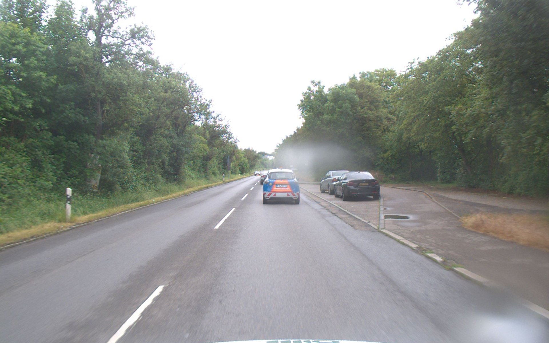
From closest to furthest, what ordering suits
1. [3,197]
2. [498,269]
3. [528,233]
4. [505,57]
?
[498,269] < [528,233] < [505,57] < [3,197]

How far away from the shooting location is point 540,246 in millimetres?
8769

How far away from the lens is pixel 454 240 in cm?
994

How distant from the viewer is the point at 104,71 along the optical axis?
2276 cm

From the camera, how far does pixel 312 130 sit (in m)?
56.5

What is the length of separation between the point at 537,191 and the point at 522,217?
46.4 feet

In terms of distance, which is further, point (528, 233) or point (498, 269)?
point (528, 233)

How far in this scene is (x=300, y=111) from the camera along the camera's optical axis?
60176 millimetres

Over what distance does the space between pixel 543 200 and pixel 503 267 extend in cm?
1907

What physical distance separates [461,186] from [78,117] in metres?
29.8

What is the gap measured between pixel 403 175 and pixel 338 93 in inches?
445

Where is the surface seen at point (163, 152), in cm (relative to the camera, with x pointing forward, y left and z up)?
(3379, 845, 115)

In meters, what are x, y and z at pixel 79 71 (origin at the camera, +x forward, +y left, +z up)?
(19.94, 8.62, 4.00)

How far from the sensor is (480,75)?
1312 cm

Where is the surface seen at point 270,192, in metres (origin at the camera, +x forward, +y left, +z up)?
(20.11, 0.35, -0.98)

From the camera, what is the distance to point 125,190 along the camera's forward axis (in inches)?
1129

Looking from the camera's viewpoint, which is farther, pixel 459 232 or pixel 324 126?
pixel 324 126

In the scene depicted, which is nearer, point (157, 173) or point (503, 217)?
point (503, 217)

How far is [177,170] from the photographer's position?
44020 mm

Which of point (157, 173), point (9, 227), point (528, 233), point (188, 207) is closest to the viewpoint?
point (528, 233)

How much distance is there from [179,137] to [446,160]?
25.4m

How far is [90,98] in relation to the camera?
23548mm

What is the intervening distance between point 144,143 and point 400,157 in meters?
27.1
